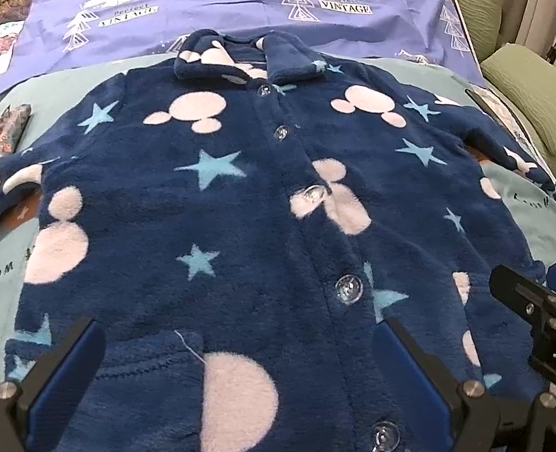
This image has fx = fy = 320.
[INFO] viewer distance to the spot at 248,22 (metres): 0.601
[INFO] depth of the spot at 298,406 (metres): 0.138
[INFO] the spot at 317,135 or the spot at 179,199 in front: spot at 179,199
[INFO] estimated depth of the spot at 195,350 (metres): 0.149
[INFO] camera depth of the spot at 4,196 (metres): 0.215
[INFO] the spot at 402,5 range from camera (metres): 0.746
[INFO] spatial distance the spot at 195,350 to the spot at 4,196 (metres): 0.238
